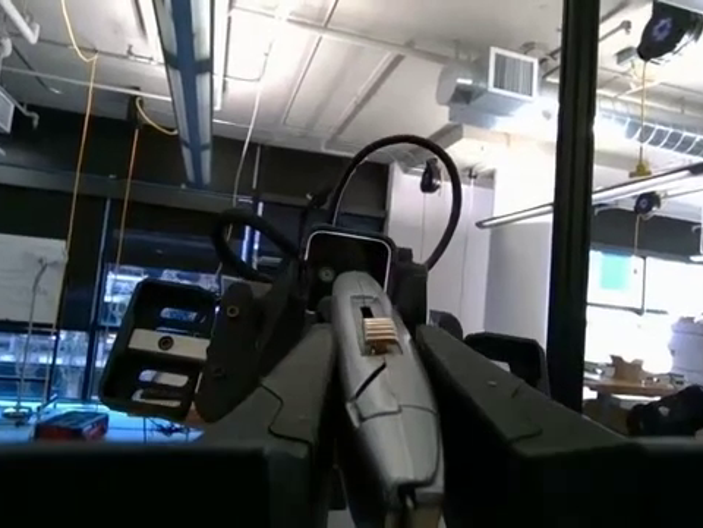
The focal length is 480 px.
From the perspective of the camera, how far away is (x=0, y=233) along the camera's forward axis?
4505 millimetres

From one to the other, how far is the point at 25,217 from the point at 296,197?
107.43 inches

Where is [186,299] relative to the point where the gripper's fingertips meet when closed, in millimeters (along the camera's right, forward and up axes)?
(-80, 99, 4)

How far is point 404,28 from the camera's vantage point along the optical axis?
123.60 inches

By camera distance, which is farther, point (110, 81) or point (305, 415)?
point (110, 81)

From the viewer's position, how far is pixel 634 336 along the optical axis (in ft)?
15.036

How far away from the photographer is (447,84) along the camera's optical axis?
3275 mm

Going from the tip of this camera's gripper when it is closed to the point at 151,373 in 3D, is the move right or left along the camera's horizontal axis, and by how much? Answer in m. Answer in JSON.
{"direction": "left", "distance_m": 0.091}

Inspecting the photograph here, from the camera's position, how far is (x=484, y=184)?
5279mm

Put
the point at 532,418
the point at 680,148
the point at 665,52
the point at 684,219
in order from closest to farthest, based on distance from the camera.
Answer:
the point at 532,418 → the point at 665,52 → the point at 680,148 → the point at 684,219

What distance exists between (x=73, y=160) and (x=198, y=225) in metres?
1.399

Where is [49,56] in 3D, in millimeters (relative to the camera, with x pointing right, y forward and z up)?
(-2572, 3929, 1763)

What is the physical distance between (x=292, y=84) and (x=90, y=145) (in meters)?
2.383

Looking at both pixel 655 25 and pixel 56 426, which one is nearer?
pixel 655 25

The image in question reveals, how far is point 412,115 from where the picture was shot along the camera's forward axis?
4.254 m

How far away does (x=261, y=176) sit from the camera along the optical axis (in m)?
5.194

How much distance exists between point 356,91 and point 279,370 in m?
4.171

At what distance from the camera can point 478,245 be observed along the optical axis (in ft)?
17.092

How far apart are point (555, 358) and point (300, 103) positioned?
406.5cm

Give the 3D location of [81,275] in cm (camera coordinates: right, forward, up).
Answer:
(-271.1, 464.7, -11.1)

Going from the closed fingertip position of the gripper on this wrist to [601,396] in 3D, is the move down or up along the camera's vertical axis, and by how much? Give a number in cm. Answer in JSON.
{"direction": "down", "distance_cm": 96.5}

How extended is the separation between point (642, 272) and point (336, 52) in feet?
12.254

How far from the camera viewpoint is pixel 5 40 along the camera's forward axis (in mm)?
3466

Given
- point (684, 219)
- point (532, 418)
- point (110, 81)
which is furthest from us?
point (684, 219)

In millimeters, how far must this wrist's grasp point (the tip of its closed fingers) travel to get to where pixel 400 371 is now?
26

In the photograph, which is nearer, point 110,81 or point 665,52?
point 665,52

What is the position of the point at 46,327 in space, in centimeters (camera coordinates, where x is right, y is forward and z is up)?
(-299.2, 451.2, -62.4)
